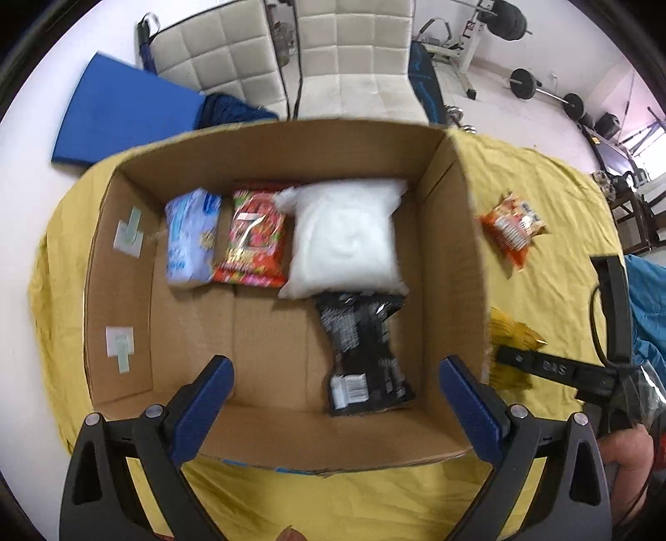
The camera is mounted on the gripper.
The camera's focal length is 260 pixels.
Depth of the red snack bag at [254, 237] from the viewer?
About 23.7 centimetres.

Nearer to camera: the open cardboard box at [454, 258], or the black packet at [366, 358]?
The open cardboard box.

Guess how far the spot at pixel [324, 273] is from the lens.
About 20.7 centimetres.

What is the depth value of the spot at pixel [405, 376]?
About 24.2 centimetres.

How far into the scene is the white pillow-like bag at [346, 237], counting from the camera?
About 20.4 centimetres.

Camera-to-light blue pack at [192, 241] range?
About 21.6 centimetres.

what is the distance from camera to the spot at pixel [242, 389] minus the distance to the spot at pixel [225, 426]
About 6.0 centimetres.

